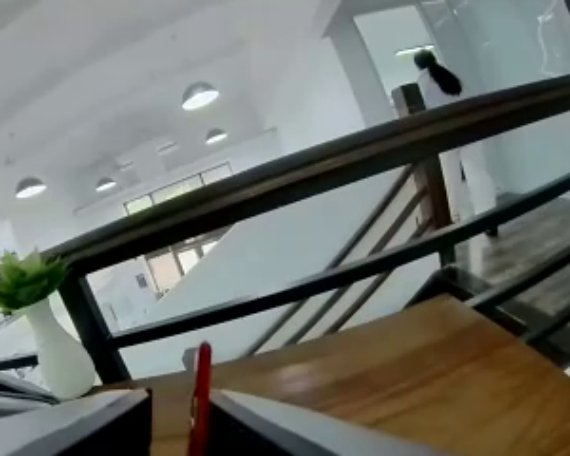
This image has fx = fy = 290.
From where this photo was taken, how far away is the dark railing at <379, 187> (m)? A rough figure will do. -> 2.2
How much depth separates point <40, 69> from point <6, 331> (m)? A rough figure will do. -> 0.7
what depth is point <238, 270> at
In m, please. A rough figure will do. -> 2.1
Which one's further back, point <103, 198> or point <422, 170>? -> point <103, 198>
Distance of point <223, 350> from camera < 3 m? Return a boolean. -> true
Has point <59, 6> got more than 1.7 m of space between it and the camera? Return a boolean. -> true
